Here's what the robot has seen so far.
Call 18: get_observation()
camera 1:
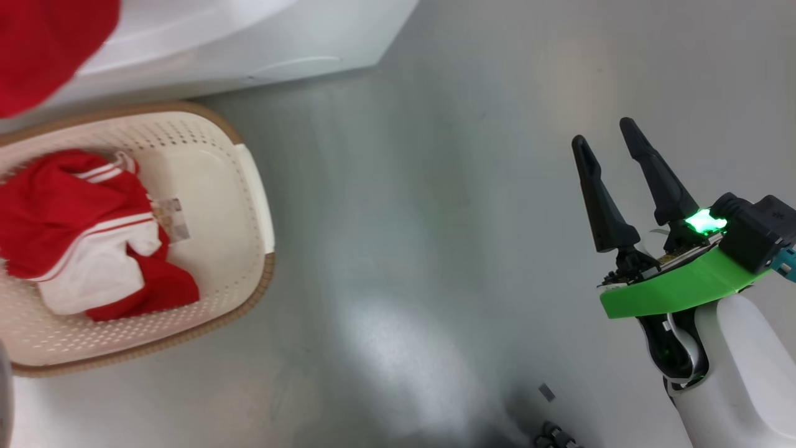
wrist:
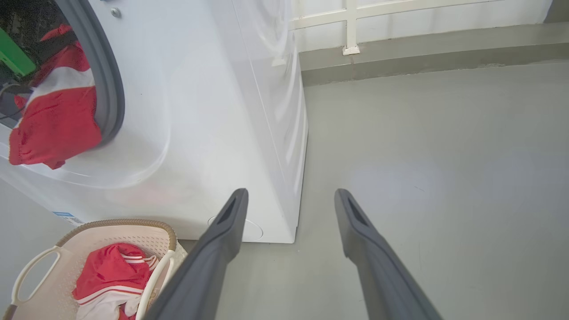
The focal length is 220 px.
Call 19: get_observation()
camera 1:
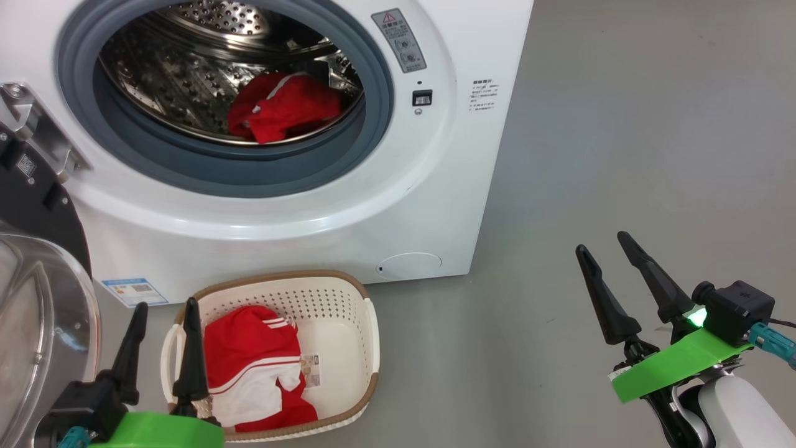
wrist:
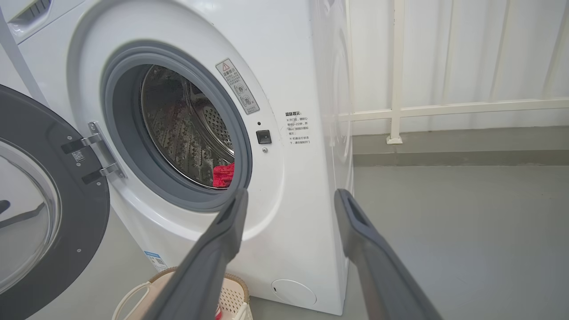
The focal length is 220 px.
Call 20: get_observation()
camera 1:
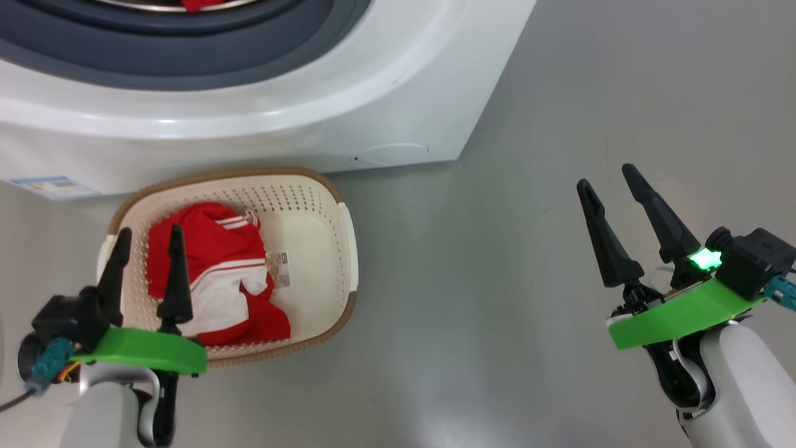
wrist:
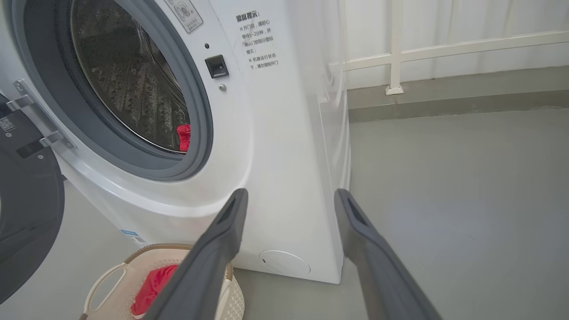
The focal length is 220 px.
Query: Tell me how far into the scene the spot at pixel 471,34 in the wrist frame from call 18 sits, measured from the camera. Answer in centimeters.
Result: Its depth is about 84.5 cm.
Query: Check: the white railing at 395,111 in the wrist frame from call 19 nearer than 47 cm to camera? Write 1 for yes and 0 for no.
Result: 0
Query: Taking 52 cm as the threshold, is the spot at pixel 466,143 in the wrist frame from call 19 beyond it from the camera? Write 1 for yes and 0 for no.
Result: 1
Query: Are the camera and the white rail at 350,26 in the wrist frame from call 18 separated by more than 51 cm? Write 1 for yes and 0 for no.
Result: 1
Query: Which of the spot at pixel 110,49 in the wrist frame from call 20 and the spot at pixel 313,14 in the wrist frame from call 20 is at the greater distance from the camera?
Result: That would be the spot at pixel 110,49 in the wrist frame from call 20.
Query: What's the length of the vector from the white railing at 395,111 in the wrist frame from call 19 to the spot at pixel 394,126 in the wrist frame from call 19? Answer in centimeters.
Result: They're about 7.0 cm apart.
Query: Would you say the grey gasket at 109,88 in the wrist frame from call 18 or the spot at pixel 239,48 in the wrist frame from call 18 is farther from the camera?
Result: the grey gasket at 109,88 in the wrist frame from call 18
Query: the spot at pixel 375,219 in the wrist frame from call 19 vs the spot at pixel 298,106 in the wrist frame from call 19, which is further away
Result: The spot at pixel 375,219 in the wrist frame from call 19 is further away.
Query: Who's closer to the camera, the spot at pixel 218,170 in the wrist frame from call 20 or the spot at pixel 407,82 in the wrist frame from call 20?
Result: The spot at pixel 218,170 in the wrist frame from call 20 is the nearer one.
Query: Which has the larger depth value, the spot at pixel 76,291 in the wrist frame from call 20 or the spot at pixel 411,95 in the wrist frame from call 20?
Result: That's the spot at pixel 411,95 in the wrist frame from call 20.
